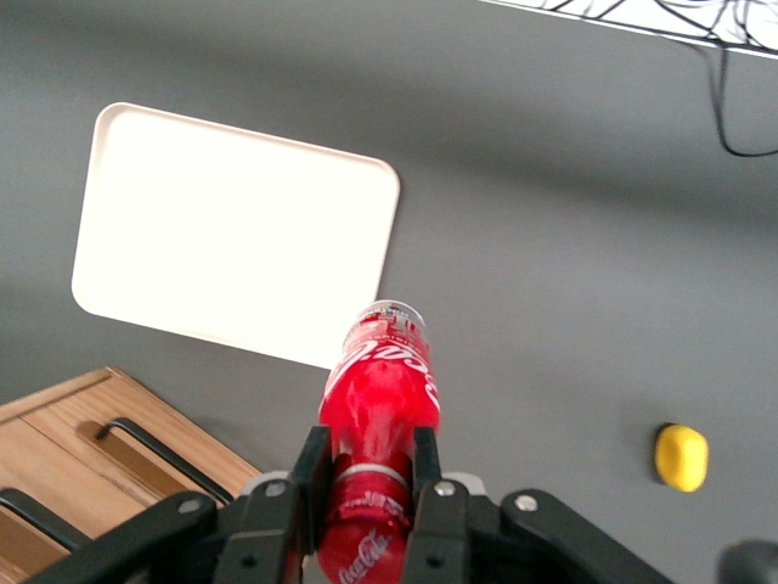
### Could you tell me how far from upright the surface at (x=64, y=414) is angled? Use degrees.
1°

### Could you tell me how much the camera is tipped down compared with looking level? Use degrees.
83°

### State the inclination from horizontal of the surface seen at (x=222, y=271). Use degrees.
0°

